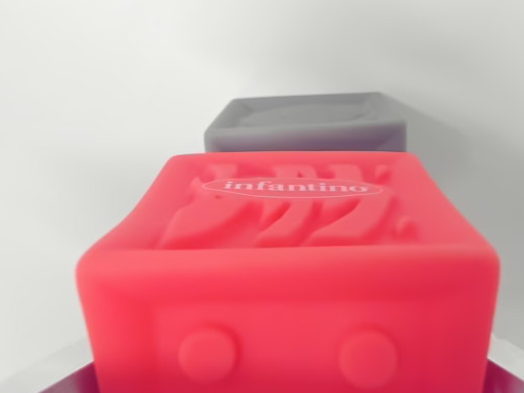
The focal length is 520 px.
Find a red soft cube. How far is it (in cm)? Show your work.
Location: (289, 301)
Opposite edges: (77, 282), (497, 282)
Apparent span = 497 − 77 = 420 px
True span ≈ 5.7 cm
Depth = focal length × true span ÷ apparent span = 520 × 5.7 ÷ 420 = 7.1 cm
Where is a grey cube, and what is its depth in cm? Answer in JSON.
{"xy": [307, 123], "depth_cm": 13.9}
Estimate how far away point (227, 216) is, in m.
0.080
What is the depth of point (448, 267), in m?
0.071
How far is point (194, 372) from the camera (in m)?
0.072
